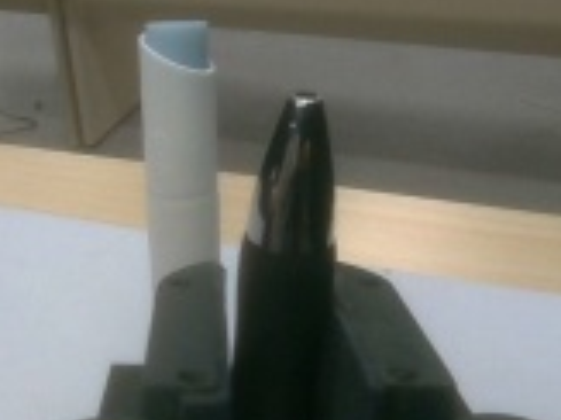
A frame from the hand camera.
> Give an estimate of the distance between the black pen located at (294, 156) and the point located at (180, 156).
41 mm
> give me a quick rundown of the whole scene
Dark gripper fingers at the bottom have a black pen-like object with a shiny tip between them. A pale upright tube with a slanted open top stands just to the left. Behind them are a white surface, a light wood-coloured strip and a grey floor area.
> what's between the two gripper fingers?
A black pen-like object with a shiny tapered tip is between the fingers.
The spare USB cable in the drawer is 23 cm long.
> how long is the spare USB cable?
23 cm
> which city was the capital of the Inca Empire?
Cusco was the capital of the Inca Empire.
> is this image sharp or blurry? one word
Blurry
